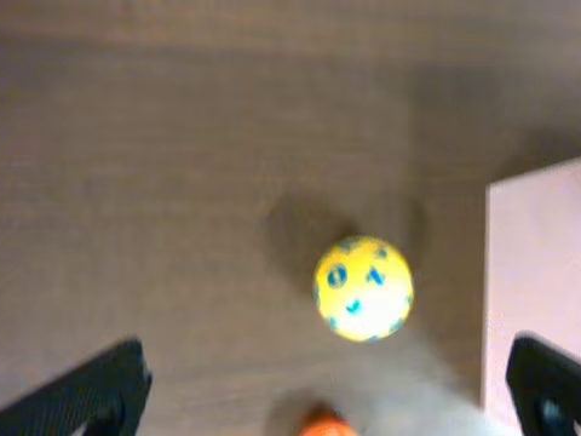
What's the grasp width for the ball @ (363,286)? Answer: Approximately 2.5 in
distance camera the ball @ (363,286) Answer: Approximately 9.4 in
